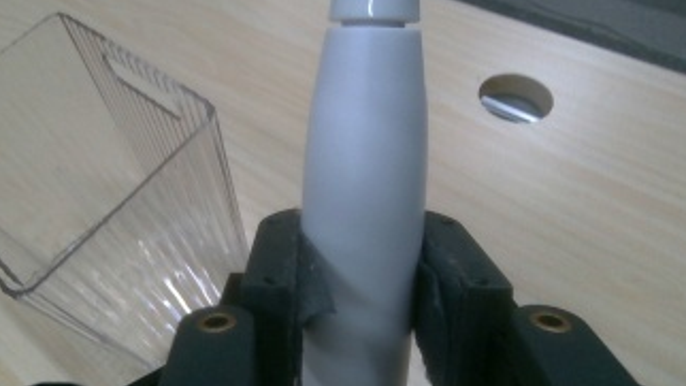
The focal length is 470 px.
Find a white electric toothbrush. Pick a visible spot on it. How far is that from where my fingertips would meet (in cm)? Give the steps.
Where the fingertips would meet: at (348, 242), depth ≈ 11.2 cm
White electric toothbrush: at (367, 203), depth ≈ 8.3 cm
Ahead = object depth − fingertip depth = 8.3 − 11.2 = -2.9 cm
Right of the fingertips ≈ 0.1 cm
Down from the fingertips ≈ -0.9 cm
Total distance = √(ahead² + right² + down²) = √((-2.9)² + 0.1² + (-0.9)²) = 3.0 cm
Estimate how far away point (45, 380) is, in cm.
23.4
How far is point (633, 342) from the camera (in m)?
0.224
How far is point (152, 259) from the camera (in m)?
0.178
